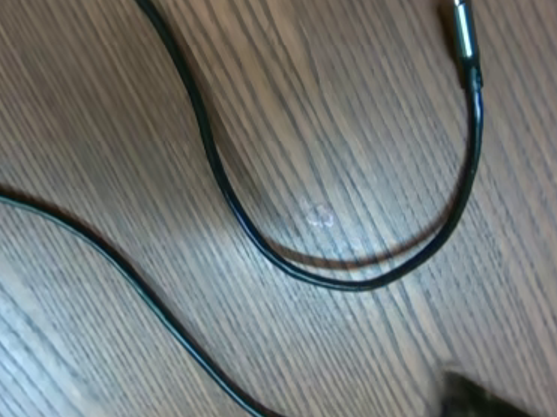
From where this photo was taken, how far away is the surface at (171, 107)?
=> The depth is 20.8 cm.
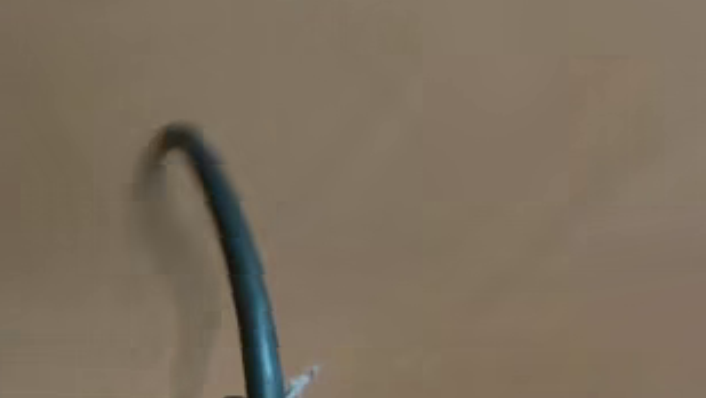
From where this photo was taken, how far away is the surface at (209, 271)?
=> The depth is 36.0 cm.
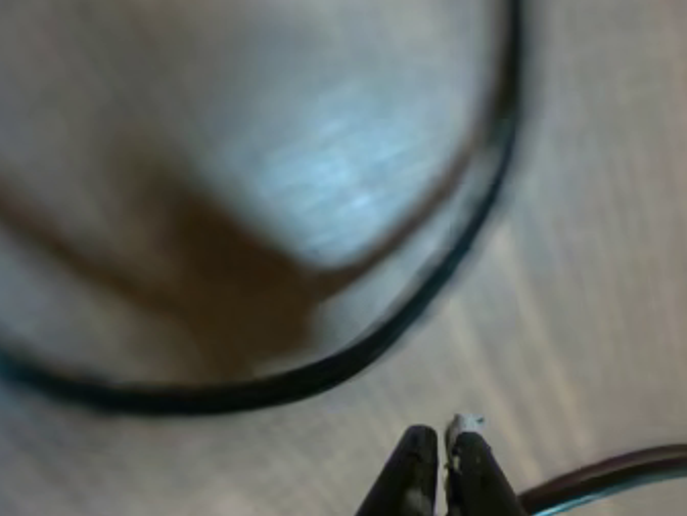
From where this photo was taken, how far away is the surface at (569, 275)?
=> The depth is 13.3 cm.
